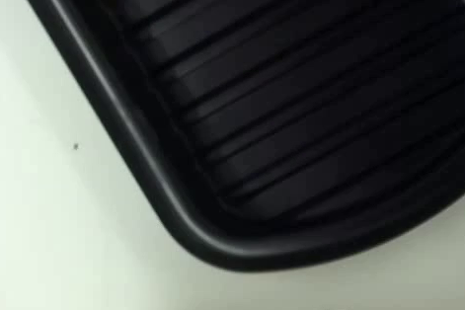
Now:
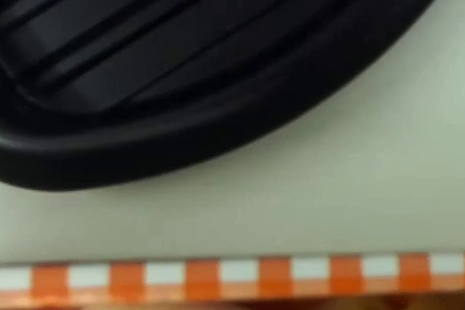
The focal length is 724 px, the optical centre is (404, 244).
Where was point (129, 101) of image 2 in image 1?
[288, 214]
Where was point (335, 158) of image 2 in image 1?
[422, 258]
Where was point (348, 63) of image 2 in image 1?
[436, 202]
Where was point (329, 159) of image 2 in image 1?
[417, 259]
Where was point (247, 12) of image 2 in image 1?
[371, 159]
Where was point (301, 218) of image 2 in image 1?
[395, 299]
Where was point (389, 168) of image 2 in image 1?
[460, 268]
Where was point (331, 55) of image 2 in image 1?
[425, 196]
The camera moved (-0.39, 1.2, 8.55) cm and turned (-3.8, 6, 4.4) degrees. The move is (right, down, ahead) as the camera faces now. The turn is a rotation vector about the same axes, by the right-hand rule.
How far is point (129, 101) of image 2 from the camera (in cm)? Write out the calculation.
In image 1: (288, 214)
Lens distortion: small
With the camera's turn undone = (288, 214) rotated by (3.8, -6, -4.4) degrees = (204, 177)
Disparity in y = 177 - 101 = 76 px
Pixels from centre = 177 - 244 = -67 px
Depth = (focal length * move down - pixels from centre * move ahead) / disparity = (724 * 1.2 - (-67) * 8.55) / 76 = (868.8 - (-572.85)) / 76 = 1441.65 / 76 = 19.0 cm
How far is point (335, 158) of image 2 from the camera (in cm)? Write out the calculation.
In image 1: (422, 258)
Lens distortion: small
With the camera's turn undone = (422, 258) rotated by (3.8, -6, -4.4) degrees = (345, 211)
Disparity in y = 211 - 158 = 53 px
Pixels from centre = 211 - 244 = -33 px
Depth = (focal length * move down - pixels from centre * move ahead) / disparity = (724 * 1.2 - (-33) * 8.55) / 53 = (868.8 - (-282.15)) / 53 = 1150.95 / 53 = 21.7 cm
